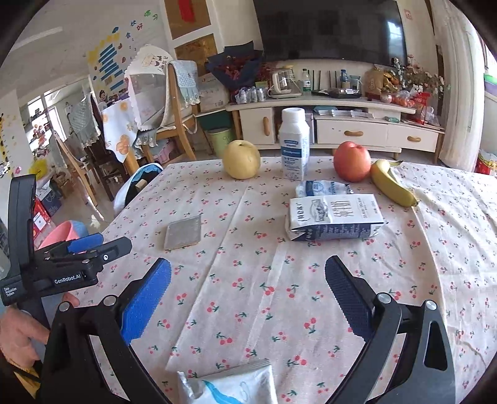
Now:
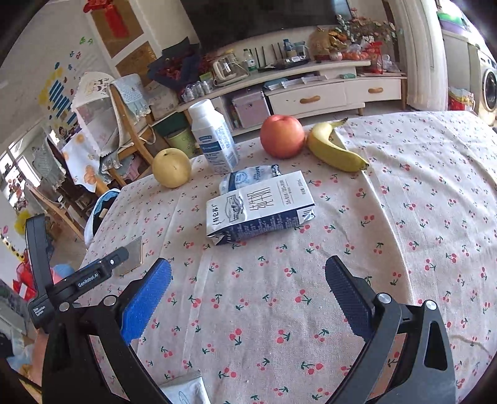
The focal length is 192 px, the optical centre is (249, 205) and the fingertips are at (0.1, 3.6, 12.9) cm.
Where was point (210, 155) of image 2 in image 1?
[288, 159]
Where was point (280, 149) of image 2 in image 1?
[351, 173]
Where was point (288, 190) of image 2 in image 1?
[364, 207]
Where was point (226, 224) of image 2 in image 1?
[312, 223]
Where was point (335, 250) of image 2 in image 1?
[393, 263]
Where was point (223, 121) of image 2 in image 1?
[309, 132]
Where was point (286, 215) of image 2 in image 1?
[363, 226]
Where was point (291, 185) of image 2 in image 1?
[366, 204]
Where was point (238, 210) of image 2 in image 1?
[323, 213]
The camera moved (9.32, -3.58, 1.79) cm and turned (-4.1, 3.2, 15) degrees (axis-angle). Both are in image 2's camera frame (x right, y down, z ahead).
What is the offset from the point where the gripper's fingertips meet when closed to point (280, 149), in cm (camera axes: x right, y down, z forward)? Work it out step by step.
In image 1: (351, 173)
Lens distortion: too large to triangulate
Depth ≈ 29.7 cm
Right of the camera ≈ 4.9 cm
Down from the camera ≈ -9.0 cm
From the fingertips = (right, down, depth) - fingertips = (4.9, -9.0, 29.7) - (0.1, 3.6, 12.9) = (4.8, -12.6, 16.8) cm
Is that point where the fingertips would close? no
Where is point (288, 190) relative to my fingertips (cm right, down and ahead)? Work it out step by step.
In image 1: (364, 207)
Lens distortion: too large to triangulate
Depth ≈ 21.8 cm
Right of the camera = (x - centre x) × depth / focal length = (288 - 249) × 21.8 / 192 = 4.4 cm
Down from the camera = (y - centre y) × depth / focal length = (190 - 205) × 21.8 / 192 = -1.7 cm
From the fingertips = (right, down, depth) - fingertips = (4.4, -1.7, 21.8) - (0.1, 3.6, 12.9) = (4.3, -5.3, 8.9) cm
Is that point where the fingertips would close? no
